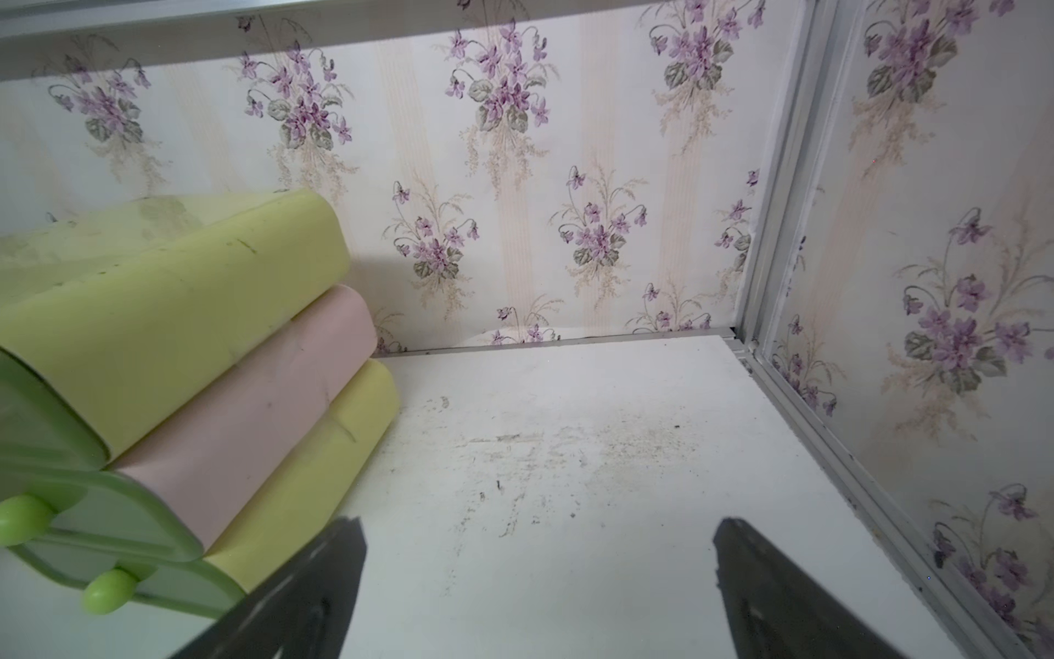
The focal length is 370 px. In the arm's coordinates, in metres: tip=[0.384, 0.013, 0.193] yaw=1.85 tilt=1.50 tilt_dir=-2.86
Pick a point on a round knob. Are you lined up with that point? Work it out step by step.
Round knob: pixel (107, 593)
Going straight down, the gripper lands: below the picture
Error right in the picture ~ -0.282 m
Error up in the picture ~ 0.064 m
Picture right, in the arm's axes = (cos(yaw), sin(yaw)) = (cos(1.85), sin(1.85)) = (-0.276, 0.961)
Picture up, in the arm's axes = (-sin(yaw), cos(yaw)) = (-0.961, -0.276)
Move = error right * picture right + error up * picture up = -0.282 * (-0.276, 0.961) + 0.064 * (-0.961, -0.276) = (0.016, -0.289) m
Target = tip + move = (0.384, 0.013) + (0.016, -0.289) = (0.400, -0.276) m
Length of the move = sqrt(0.016**2 + (-0.289)**2) = 0.289 m
Lined up (within 0.02 m)? 0.289 >= 0.02, so no
